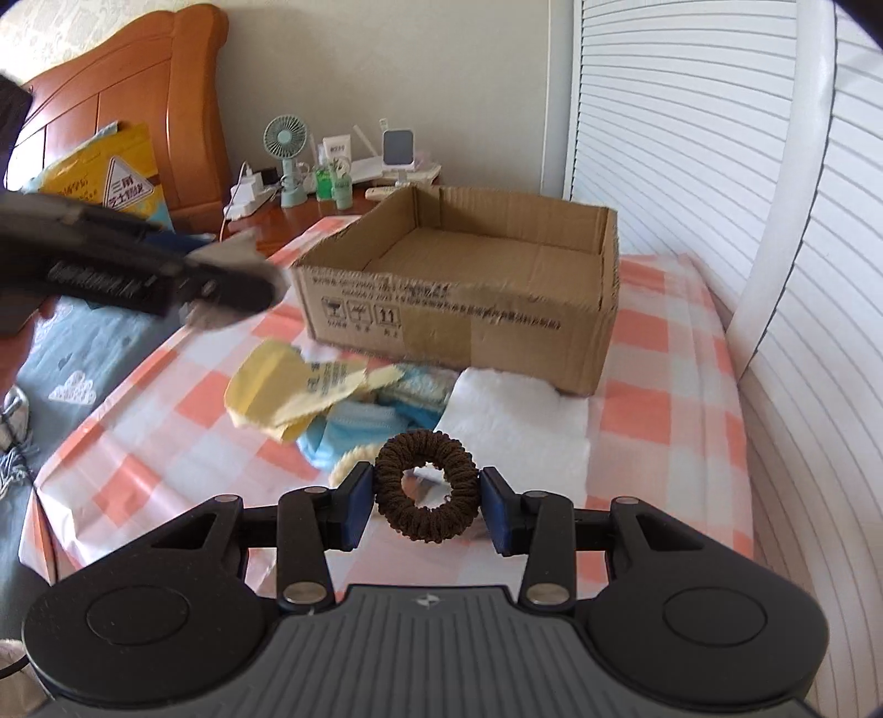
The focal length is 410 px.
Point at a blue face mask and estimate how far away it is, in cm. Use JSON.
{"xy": [359, 437], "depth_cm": 25.2}
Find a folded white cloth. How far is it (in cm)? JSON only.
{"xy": [519, 426], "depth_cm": 25.1}
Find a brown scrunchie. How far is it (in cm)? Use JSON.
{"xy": [426, 486], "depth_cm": 24.1}
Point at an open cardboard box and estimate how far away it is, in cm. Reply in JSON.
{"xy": [469, 321], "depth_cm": 28.6}
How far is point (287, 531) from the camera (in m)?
0.075
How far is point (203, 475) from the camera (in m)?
0.263
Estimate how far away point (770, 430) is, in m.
0.295
